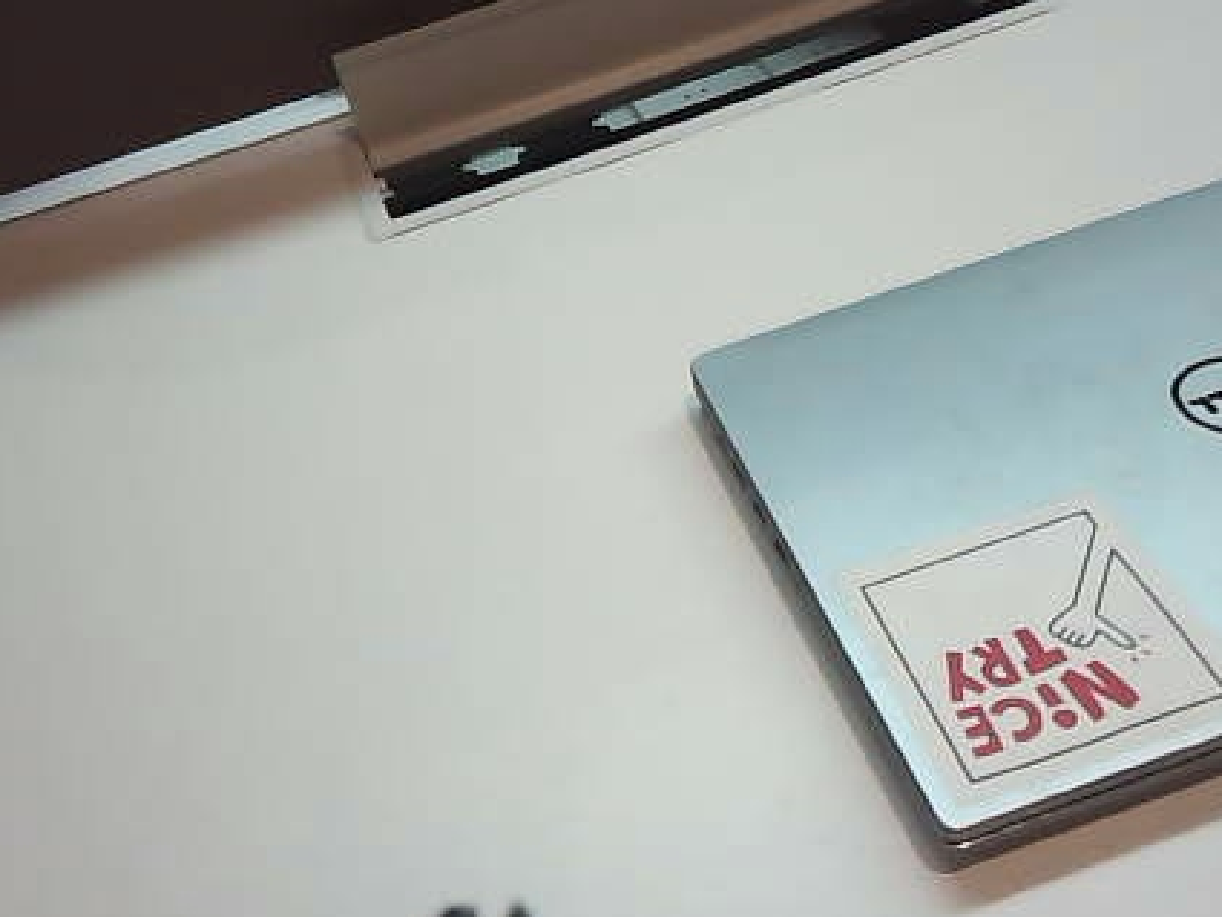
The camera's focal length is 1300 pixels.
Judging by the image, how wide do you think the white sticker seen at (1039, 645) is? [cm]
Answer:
8.5 centimetres
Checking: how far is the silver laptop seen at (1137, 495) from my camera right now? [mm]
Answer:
419 millimetres
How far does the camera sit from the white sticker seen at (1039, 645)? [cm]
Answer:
38.5 centimetres
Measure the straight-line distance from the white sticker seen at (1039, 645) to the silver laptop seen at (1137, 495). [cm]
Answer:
6.9 centimetres
